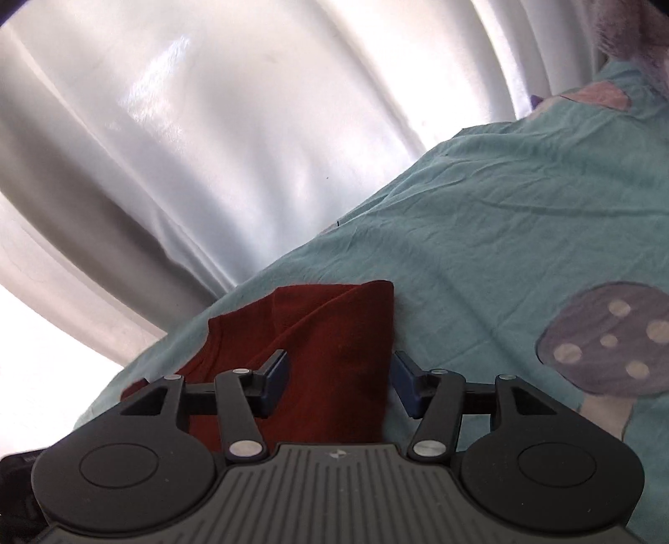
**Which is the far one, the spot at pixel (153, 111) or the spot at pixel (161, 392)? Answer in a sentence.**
The spot at pixel (153, 111) is farther.

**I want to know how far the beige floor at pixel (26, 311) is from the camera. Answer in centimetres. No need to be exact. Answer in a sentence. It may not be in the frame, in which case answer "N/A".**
N/A

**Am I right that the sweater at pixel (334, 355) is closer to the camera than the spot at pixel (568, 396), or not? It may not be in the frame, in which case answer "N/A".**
no

